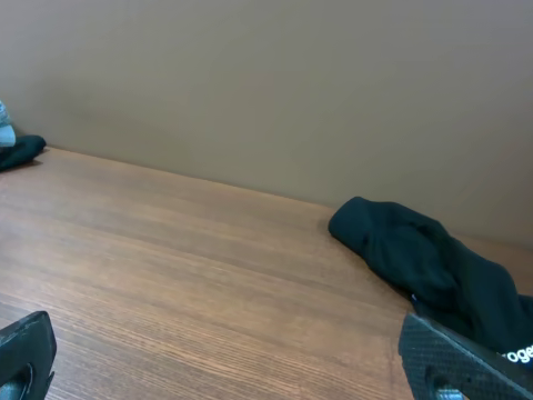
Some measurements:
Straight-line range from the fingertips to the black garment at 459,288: 0.36 metres.
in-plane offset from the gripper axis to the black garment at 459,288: Right by 0.23 metres / down by 0.16 metres.
